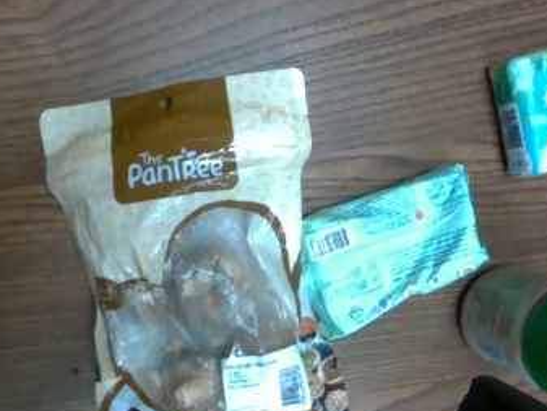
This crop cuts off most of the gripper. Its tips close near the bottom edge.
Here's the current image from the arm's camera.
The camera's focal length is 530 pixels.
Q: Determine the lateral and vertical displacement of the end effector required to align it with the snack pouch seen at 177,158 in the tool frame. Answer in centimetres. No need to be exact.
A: 2 cm left / 3 cm down.
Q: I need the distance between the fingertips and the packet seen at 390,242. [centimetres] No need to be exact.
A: Around 25 cm.
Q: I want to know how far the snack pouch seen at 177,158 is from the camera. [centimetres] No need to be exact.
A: Around 29 cm.
